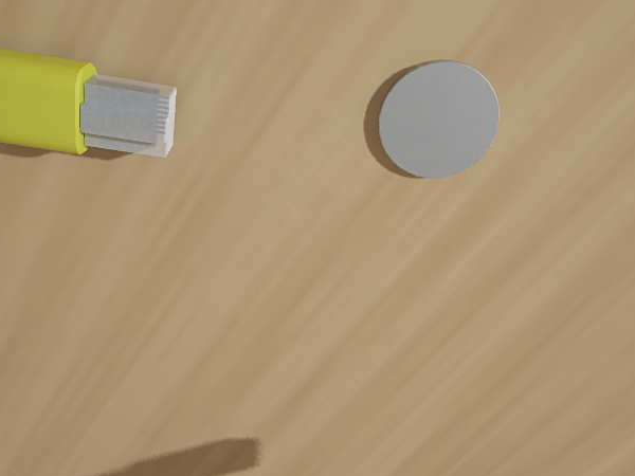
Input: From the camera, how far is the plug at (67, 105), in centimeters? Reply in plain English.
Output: The plug at (67, 105) appears at a camera distance of 10.5 cm.
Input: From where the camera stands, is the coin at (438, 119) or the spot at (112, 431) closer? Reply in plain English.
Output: Weighing the coin at (438, 119) against the spot at (112, 431) for camera distance, the nearer is the coin at (438, 119).
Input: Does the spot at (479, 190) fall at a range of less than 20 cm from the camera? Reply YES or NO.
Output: YES
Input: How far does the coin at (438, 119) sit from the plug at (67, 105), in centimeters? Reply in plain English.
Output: The vector from the plug at (67, 105) to the coin at (438, 119) has a length of 6.8 cm.
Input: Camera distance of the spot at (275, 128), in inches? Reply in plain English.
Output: The spot at (275, 128) sits 4.7 in from the camera.
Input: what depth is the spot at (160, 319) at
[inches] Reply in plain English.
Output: The distance from the camera to the spot at (160, 319) is 5.5 in.
